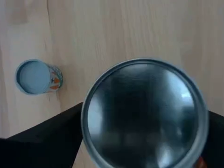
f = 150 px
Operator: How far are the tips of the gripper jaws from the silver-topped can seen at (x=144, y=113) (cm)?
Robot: The separation between the fingertips and the silver-topped can seen at (x=144, y=113) measures 2.5 centimeters.
